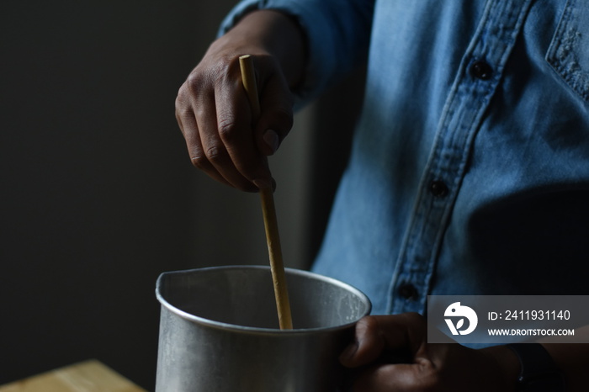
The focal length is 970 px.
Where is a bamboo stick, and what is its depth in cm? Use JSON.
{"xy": [269, 209], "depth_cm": 69.3}
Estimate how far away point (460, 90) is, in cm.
86.4
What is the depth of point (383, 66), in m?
0.96
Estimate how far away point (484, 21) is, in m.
0.85
